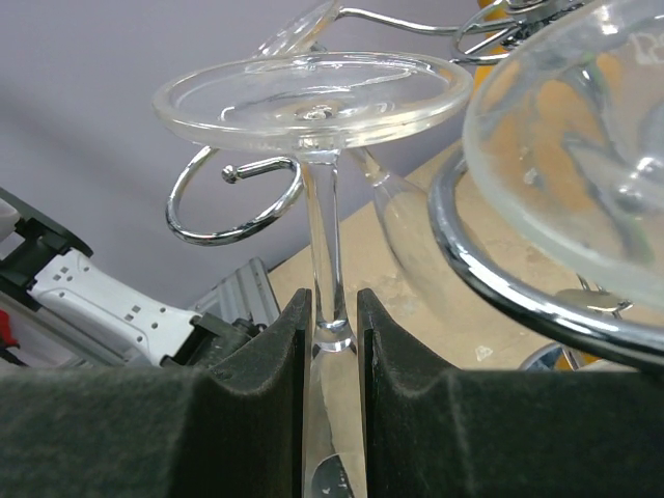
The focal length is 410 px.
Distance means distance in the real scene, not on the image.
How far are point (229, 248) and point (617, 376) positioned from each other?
0.686 m

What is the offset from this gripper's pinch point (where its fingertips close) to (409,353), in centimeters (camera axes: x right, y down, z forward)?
(1.6, 0.5, -6.2)

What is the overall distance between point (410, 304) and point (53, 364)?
2.727 ft

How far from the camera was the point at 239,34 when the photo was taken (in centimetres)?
52.8

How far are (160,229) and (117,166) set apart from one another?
0.111 m

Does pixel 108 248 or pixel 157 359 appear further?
pixel 108 248

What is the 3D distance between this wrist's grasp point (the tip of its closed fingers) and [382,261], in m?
0.417

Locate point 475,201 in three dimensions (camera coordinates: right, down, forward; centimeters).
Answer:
(18.5, -7.1, 55.0)

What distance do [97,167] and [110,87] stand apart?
0.113m

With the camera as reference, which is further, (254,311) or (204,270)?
(204,270)

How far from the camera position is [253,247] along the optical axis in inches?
27.52

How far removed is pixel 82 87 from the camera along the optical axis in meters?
0.515

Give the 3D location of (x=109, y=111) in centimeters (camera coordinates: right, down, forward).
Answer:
(-30.4, -19.0, 53.5)

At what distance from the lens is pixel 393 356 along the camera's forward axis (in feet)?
0.280

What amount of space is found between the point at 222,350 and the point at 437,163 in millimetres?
452

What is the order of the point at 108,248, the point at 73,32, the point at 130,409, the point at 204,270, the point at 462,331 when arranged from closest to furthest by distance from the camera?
the point at 130,409 → the point at 462,331 → the point at 73,32 → the point at 108,248 → the point at 204,270

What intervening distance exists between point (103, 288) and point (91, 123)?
25.5 cm

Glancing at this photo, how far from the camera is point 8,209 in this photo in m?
0.425

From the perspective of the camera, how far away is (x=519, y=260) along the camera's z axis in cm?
45.6

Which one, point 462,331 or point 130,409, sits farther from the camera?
point 462,331

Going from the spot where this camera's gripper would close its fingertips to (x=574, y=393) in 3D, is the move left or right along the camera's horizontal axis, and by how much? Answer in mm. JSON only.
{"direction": "right", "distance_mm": 21}

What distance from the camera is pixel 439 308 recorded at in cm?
46.4

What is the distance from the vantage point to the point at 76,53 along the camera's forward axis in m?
0.495

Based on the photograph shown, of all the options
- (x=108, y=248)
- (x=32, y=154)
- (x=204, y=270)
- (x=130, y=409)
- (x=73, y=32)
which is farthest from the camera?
(x=204, y=270)

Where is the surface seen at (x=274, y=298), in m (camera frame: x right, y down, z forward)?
(-0.099, 0.067, 0.625)

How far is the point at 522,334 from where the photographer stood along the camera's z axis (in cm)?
39.5

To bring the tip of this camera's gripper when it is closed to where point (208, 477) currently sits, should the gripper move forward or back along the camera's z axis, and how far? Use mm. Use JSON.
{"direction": "back", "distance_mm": 113}
